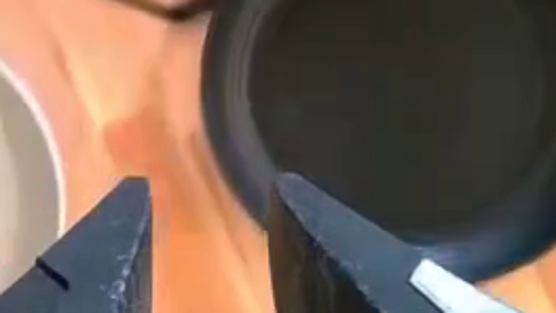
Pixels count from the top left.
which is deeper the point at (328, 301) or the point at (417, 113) Measured from the camera, the farther of the point at (328, 301) and the point at (417, 113) is the point at (417, 113).
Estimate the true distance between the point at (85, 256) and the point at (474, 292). Measured point to point, the point at (85, 256) and the point at (474, 292) are 4.0 cm apart.
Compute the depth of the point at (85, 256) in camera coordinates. From the viewpoint of this photo, the point at (85, 256) is 7.4 cm away.
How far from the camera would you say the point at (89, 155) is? From the viewpoint of this photo, the point at (89, 155) is 37.7 cm away.
